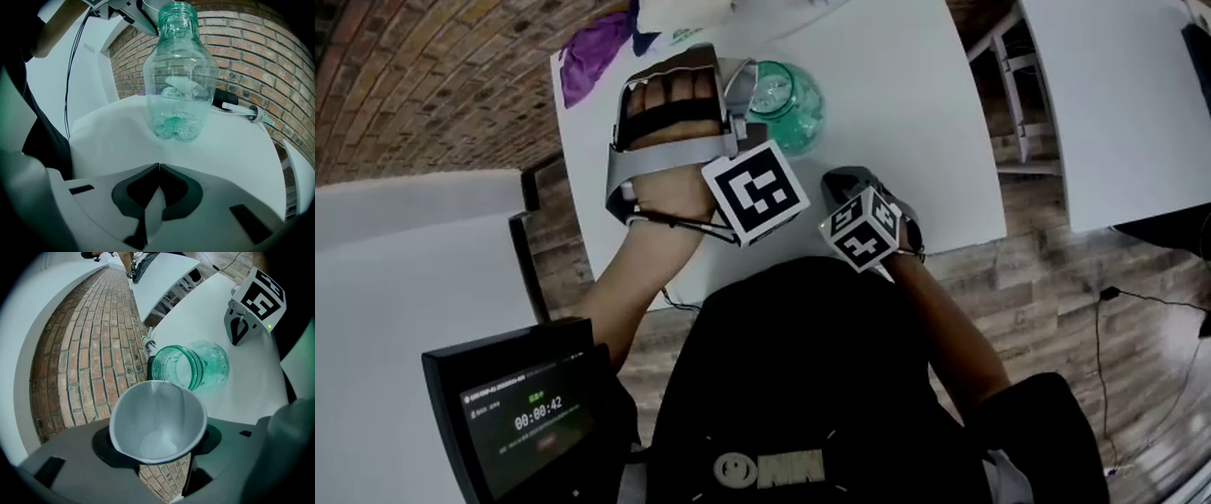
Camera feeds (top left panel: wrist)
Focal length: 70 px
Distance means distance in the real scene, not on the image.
<question>So how far is the point at (167, 145) from the point at (204, 139)?</question>
<answer>3.2 inches</answer>
<question>I want to know how far the point at (141, 116) is from the camera.</question>
<answer>9.3 inches</answer>
<question>What's the depth to the point at (212, 111)?</question>
<answer>9.1 inches</answer>
<question>Estimate depth: the point at (119, 157).</question>
<answer>5.0 inches</answer>
<question>Does the camera see the point at (167, 145) at a greater distance than the point at (194, 161)? (yes/no)</question>
<answer>yes</answer>
<question>Estimate the camera's range to the point at (204, 139).</question>
<answer>5.6 inches</answer>
